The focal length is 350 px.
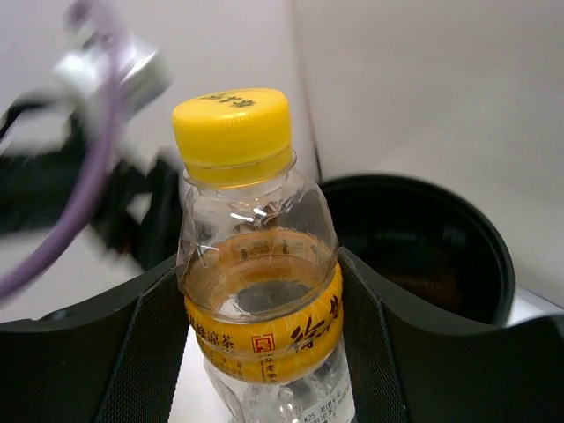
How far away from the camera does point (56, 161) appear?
0.740 feet

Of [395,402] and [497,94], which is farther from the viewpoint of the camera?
[497,94]

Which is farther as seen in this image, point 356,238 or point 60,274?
point 60,274

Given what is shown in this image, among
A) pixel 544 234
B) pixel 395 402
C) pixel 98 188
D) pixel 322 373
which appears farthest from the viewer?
pixel 544 234

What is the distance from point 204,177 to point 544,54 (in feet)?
1.320

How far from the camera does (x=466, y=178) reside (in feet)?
1.626

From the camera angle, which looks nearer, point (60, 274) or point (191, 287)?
point (191, 287)

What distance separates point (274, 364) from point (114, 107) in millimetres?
177

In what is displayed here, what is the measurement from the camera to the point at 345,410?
0.143 metres

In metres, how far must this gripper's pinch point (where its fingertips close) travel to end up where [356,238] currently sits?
0.284

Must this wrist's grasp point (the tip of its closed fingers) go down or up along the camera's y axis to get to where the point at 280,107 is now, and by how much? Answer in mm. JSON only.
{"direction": "up", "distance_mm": 45}

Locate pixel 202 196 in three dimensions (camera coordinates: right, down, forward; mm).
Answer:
(-23, -6, 100)

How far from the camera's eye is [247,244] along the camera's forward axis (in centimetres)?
9.9

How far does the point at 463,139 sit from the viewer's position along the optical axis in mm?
462

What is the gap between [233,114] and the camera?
82 mm

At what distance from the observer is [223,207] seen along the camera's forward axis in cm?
9.8

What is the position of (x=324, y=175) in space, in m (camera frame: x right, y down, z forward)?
(0.097, -0.094, 0.794)

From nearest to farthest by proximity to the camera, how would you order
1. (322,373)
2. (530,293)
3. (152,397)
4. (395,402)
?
1. (395,402)
2. (152,397)
3. (322,373)
4. (530,293)

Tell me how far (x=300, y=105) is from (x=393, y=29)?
0.895 feet

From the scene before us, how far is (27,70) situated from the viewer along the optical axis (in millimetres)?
404

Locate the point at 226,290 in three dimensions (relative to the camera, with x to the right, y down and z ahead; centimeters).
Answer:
(-1.6, 2.1, 10.1)

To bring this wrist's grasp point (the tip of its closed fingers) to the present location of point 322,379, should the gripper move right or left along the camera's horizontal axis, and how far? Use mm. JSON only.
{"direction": "right", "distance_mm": 21}

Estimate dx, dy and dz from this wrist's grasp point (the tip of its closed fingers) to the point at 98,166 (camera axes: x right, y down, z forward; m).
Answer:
(-0.110, -0.049, 0.067)

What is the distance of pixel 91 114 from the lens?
0.198 m

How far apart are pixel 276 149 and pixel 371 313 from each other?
5.0 centimetres

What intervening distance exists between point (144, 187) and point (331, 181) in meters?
0.208

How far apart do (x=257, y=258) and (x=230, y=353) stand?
31 mm
